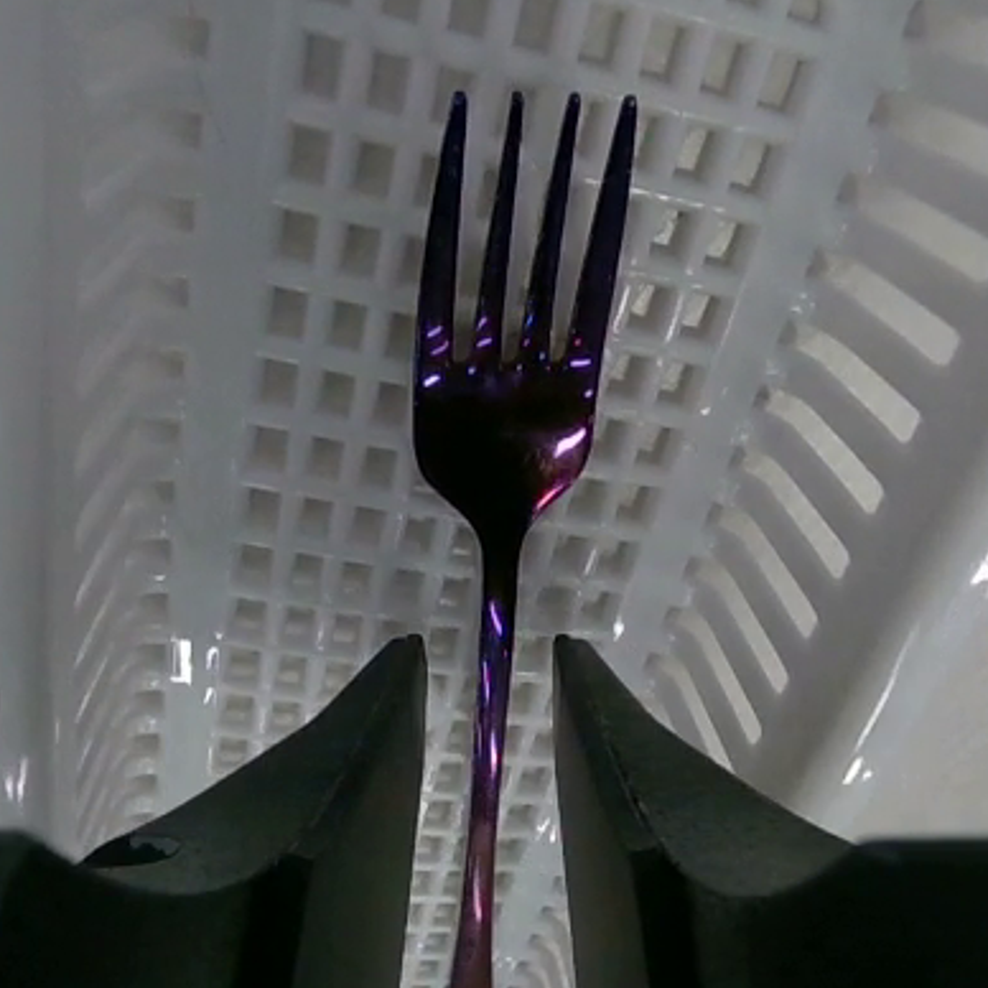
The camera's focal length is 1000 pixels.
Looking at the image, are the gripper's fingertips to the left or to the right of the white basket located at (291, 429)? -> right
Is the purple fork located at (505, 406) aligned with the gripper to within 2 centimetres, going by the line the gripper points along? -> no
